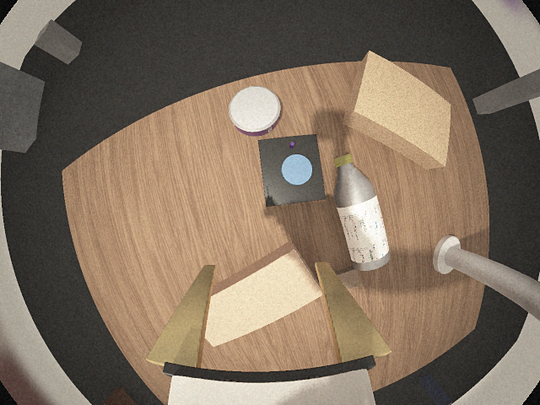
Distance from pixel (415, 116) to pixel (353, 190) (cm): 19.1
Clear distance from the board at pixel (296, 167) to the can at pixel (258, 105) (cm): 1.0
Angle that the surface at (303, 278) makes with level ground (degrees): 0
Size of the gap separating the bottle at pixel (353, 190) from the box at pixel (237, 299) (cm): 6.5
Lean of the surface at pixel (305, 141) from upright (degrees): 90
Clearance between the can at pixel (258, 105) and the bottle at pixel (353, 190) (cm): 10.9
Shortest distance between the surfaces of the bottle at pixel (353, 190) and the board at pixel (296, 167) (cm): 1.4
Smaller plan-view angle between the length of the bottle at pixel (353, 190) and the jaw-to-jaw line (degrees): 72
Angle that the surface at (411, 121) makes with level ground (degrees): 0
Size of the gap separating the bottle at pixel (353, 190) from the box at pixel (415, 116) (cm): 6.1
